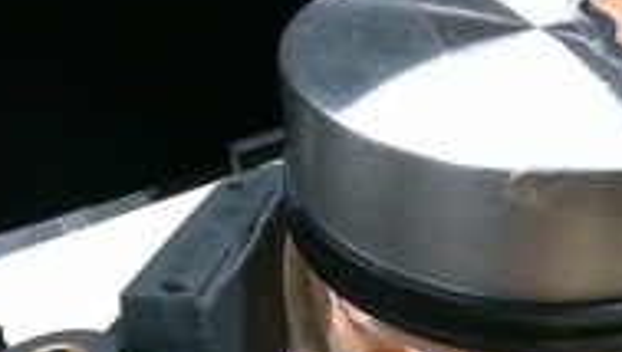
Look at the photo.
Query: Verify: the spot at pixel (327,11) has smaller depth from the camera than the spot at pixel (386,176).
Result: no
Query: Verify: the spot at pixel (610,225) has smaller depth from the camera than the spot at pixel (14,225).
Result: yes
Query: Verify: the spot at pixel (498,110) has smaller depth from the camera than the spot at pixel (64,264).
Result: yes
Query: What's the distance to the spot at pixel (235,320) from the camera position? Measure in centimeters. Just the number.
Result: 7.9
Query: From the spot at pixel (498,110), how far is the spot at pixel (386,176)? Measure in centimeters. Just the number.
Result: 1.3
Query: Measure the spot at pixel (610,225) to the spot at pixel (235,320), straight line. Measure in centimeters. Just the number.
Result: 4.0
